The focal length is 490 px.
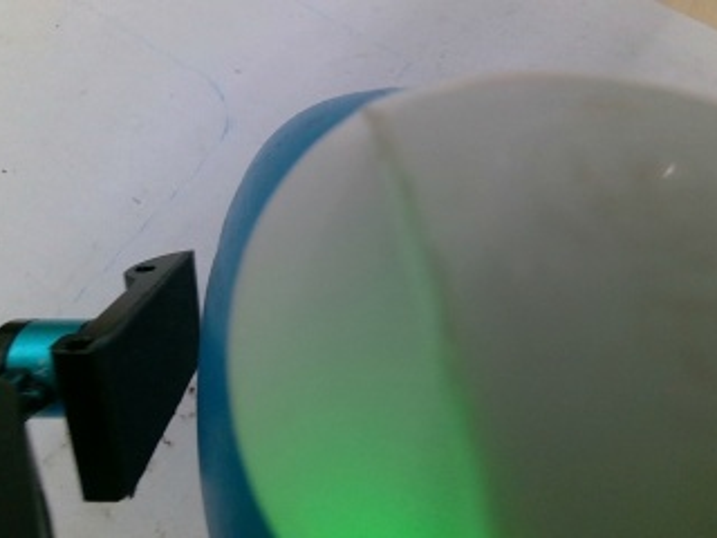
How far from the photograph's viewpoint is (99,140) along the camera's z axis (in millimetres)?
243

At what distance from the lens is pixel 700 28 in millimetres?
273

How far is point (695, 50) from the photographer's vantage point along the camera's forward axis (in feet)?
0.880

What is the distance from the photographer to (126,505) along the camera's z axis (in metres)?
0.189

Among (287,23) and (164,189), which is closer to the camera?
(164,189)

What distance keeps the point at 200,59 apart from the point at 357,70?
0.085 metres

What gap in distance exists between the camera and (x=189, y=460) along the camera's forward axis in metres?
0.195

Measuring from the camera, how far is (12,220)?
227 millimetres

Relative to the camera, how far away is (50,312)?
8.38 inches

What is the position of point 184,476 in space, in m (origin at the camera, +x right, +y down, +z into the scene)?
(-0.070, 0.084, 0.193)

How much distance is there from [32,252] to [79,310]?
0.040 m

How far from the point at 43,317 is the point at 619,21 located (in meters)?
0.334

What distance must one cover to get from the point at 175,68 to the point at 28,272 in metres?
0.129

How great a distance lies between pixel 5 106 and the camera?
9.77 inches

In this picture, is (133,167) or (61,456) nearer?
(61,456)

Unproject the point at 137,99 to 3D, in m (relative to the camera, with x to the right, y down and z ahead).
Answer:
(-0.116, -0.089, 0.251)

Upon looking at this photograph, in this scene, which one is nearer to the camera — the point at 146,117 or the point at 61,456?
the point at 61,456
